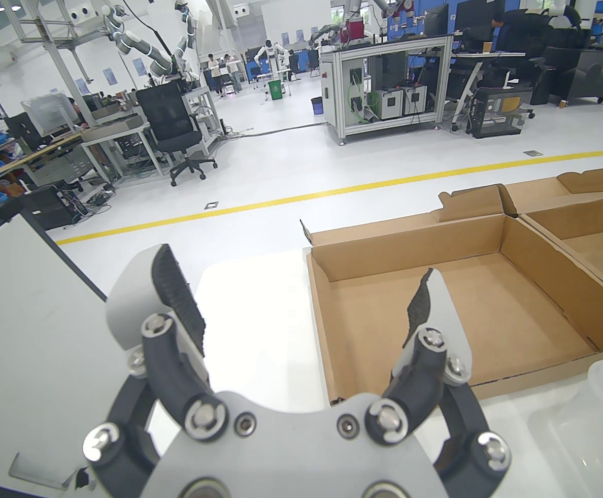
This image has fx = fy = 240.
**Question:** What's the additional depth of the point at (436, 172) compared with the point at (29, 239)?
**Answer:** 1.72 metres.

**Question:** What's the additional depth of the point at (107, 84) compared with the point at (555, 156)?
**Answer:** 1.61 metres.

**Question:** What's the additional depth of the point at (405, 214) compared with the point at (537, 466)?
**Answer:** 1.54 metres.

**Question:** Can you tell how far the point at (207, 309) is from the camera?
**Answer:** 0.40 metres.

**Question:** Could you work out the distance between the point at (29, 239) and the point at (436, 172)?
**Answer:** 2.47 metres.

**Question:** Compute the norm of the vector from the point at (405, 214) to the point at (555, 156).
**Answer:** 1.65 metres.

